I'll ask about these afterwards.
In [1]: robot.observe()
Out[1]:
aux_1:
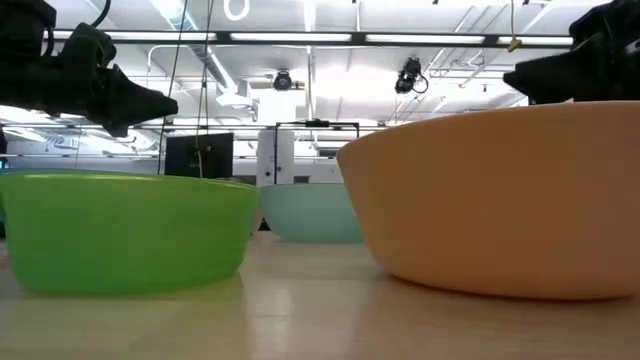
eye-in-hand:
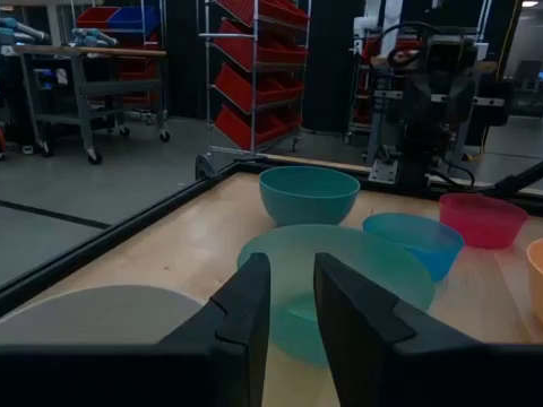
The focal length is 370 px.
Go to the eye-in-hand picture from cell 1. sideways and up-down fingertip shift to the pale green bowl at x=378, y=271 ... Right 104 mm, then down 127 mm
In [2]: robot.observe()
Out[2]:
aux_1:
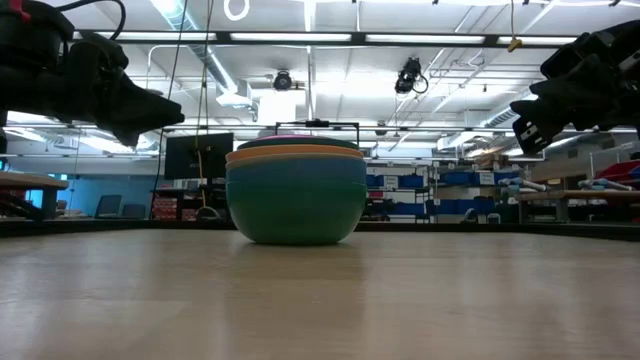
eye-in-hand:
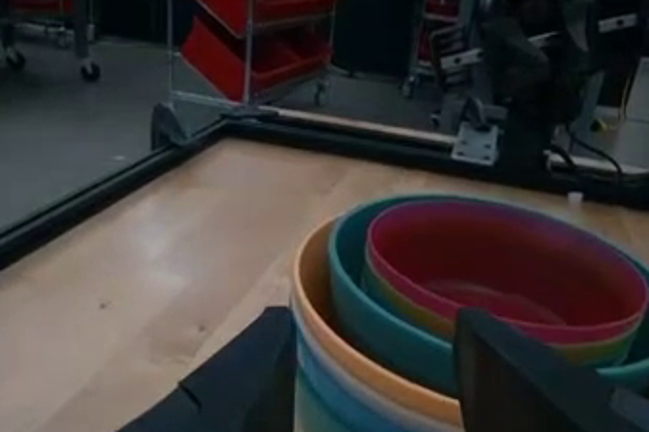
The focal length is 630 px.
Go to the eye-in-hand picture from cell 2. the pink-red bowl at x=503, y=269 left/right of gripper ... Right
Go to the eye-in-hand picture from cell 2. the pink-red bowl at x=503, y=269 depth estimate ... 330 mm
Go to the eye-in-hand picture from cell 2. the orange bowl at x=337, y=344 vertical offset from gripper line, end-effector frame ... Down 62 mm
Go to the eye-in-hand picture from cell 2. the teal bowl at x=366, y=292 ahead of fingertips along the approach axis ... 135 mm
